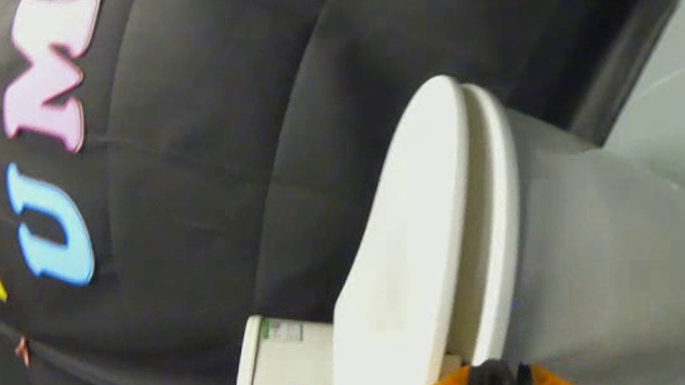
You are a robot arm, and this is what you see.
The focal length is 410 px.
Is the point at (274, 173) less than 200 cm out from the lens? yes
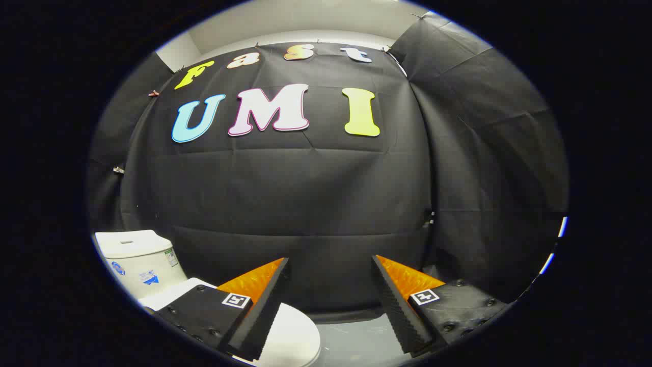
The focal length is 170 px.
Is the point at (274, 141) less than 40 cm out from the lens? no
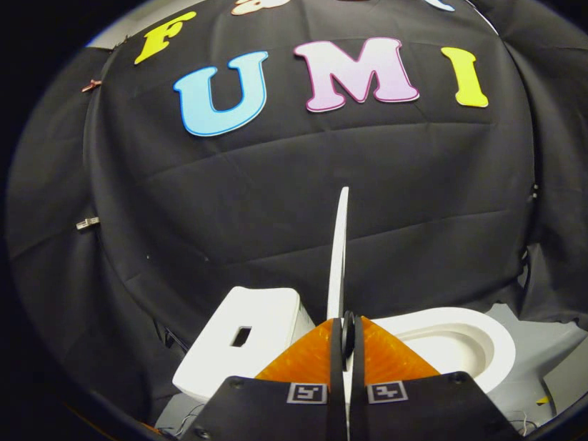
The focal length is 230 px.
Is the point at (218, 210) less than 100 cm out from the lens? yes
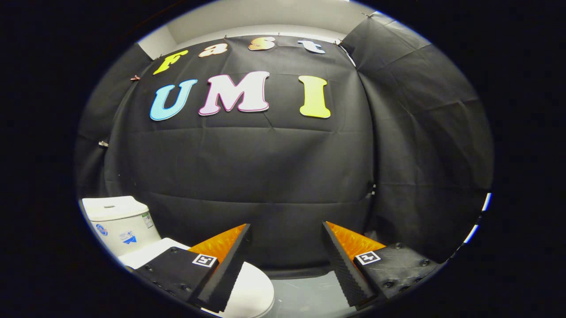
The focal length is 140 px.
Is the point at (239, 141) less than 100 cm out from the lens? yes
